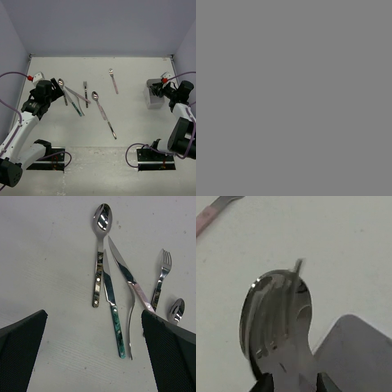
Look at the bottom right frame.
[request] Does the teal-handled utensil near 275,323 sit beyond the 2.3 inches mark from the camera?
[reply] Yes
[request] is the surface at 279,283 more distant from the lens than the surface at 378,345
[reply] No
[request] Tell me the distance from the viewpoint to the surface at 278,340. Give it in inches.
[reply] 5.8
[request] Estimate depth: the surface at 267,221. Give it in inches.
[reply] 16.0
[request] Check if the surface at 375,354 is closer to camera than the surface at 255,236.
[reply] Yes
